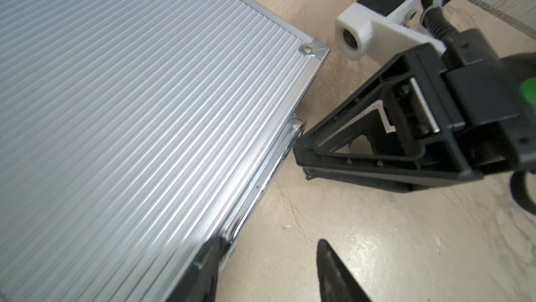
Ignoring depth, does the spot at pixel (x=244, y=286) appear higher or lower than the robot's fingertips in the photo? lower
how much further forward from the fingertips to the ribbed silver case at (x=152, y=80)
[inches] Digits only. 2.5
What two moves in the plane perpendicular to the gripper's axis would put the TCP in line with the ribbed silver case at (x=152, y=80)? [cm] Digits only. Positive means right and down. [-7.4, -6.0]
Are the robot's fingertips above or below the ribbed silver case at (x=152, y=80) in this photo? below
